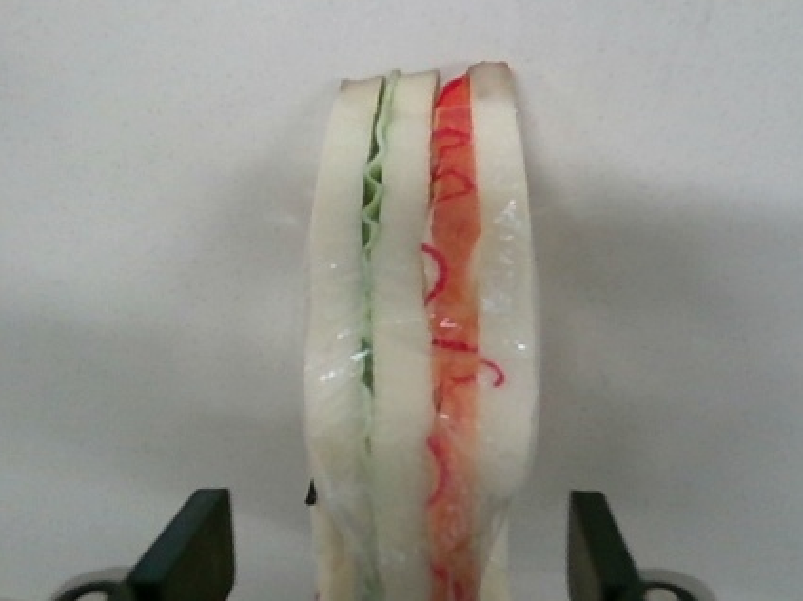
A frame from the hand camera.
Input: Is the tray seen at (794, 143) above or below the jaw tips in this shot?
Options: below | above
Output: above
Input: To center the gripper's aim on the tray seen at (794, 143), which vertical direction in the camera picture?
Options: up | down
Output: up
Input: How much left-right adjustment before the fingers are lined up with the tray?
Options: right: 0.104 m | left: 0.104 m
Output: right: 0.104 m
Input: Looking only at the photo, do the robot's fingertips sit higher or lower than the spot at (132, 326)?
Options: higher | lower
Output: lower
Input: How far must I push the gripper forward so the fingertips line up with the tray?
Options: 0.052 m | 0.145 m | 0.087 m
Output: 0.052 m
